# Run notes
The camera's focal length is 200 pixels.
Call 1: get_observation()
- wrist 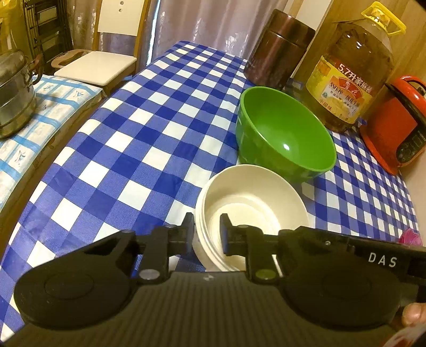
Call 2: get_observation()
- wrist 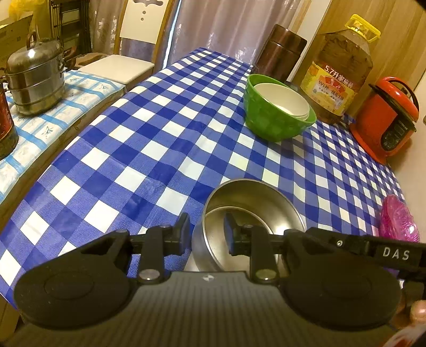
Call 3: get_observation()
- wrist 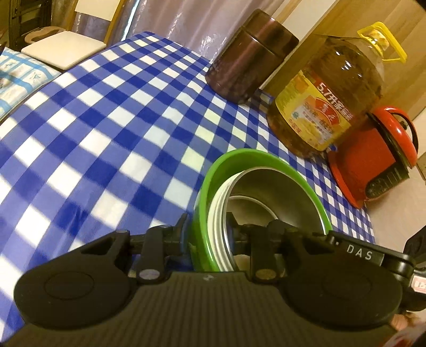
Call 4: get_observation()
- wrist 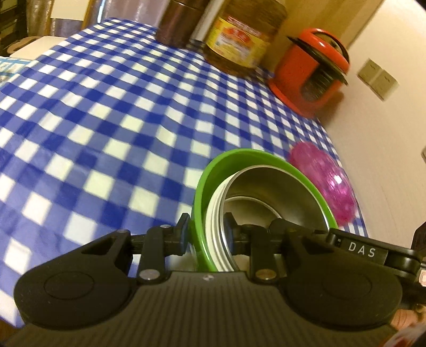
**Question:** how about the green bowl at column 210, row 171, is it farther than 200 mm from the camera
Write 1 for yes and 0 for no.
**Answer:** 0

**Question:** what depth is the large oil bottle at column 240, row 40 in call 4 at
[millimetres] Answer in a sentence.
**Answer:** Its depth is about 431 mm.

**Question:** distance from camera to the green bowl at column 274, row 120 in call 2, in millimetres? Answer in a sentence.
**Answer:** I'd estimate 295 mm.

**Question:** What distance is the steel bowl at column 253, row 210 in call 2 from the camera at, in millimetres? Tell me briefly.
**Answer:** Roughly 209 mm from the viewpoint.

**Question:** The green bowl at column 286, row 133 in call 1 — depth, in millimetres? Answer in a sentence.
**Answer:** I'd estimate 291 mm.

